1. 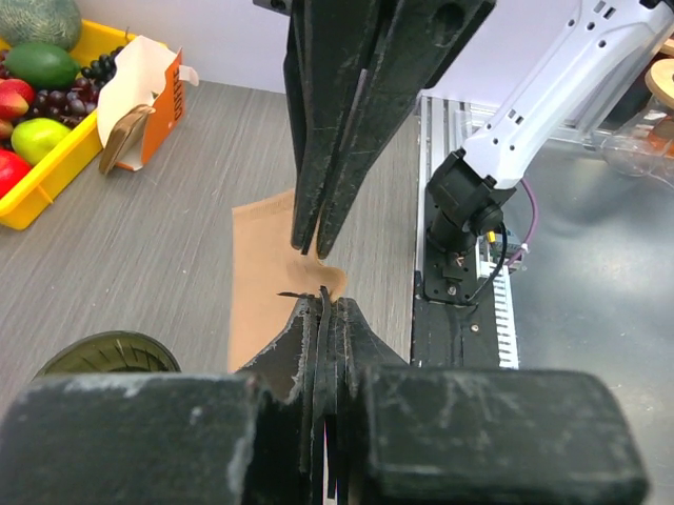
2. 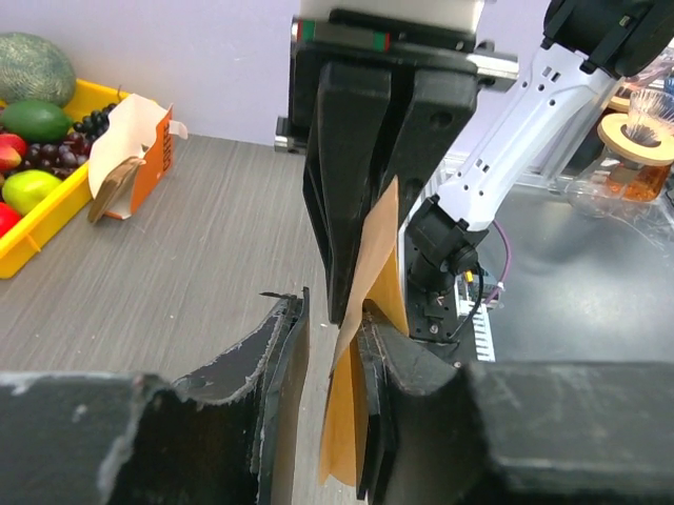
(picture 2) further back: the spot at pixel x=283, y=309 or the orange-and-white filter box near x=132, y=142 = The orange-and-white filter box near x=132, y=142.
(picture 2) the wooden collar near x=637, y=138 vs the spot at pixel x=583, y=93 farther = The wooden collar near x=637, y=138.
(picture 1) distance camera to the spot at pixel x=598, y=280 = 57 cm.
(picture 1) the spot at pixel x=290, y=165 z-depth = 63 cm.
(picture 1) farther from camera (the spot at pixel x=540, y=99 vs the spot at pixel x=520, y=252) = The spot at pixel x=520, y=252.
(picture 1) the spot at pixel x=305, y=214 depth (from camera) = 13 cm.
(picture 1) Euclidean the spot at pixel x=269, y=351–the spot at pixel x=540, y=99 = 39 cm.
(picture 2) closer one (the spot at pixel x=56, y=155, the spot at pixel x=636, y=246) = The spot at pixel x=56, y=155.
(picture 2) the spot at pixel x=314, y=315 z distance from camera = 55 cm.
